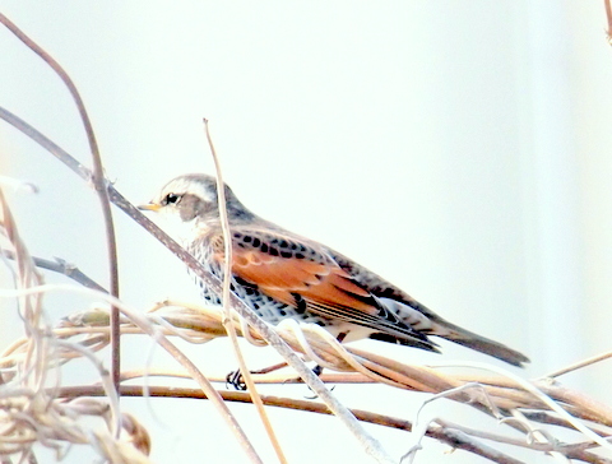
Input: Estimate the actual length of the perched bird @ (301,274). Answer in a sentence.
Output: The object referred to as the perched bird @ (301,274) is roughly 22.0 centimeters long.
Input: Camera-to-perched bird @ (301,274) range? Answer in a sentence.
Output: The depth at the perched bird @ (301,274) is 78.4 centimeters.
